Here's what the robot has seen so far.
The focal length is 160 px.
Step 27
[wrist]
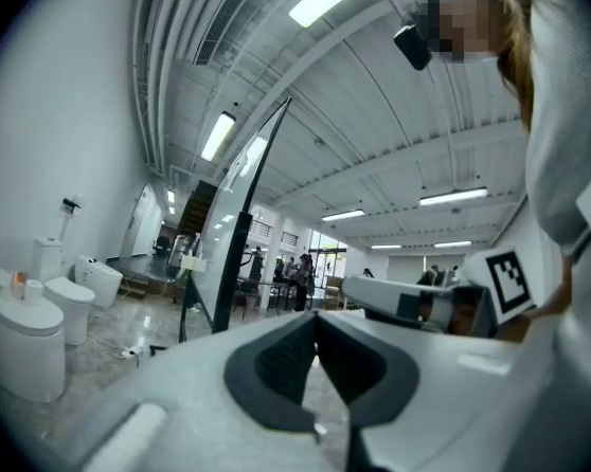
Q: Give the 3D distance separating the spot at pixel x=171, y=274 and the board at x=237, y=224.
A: about 426 cm
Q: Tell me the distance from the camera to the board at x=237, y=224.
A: about 40 cm
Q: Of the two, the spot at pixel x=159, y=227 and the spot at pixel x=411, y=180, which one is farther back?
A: the spot at pixel x=159, y=227
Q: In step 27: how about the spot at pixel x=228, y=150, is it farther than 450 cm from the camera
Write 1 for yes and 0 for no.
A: 0
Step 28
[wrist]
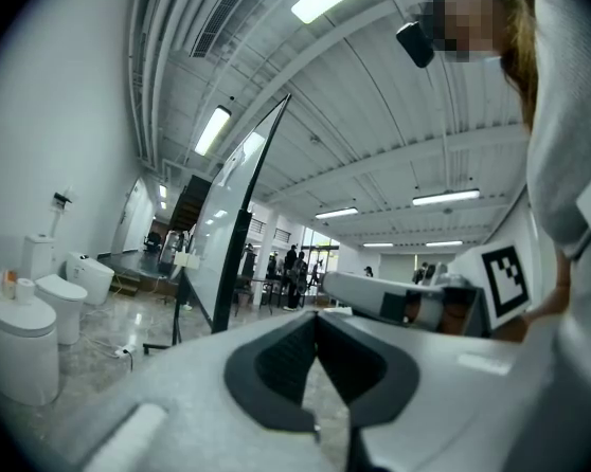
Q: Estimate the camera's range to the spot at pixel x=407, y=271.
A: about 418 cm
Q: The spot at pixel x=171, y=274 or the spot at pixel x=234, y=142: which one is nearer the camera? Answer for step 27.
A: the spot at pixel x=234, y=142
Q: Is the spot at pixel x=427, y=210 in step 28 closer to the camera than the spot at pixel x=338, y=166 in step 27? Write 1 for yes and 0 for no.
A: 0
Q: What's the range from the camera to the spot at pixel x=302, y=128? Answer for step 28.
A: about 184 cm
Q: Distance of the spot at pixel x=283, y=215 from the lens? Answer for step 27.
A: about 418 cm
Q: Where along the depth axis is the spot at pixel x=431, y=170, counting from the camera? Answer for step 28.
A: about 185 cm
